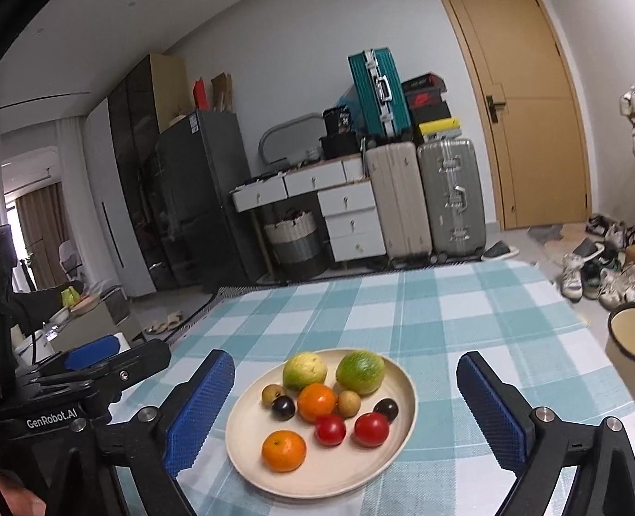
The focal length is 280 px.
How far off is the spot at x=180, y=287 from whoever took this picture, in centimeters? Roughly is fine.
304

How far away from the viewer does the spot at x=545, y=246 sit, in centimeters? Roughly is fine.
165

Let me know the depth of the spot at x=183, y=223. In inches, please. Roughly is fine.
102

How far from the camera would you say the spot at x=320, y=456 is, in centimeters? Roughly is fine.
22

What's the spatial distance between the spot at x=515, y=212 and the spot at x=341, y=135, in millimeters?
1820

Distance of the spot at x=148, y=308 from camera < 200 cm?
no

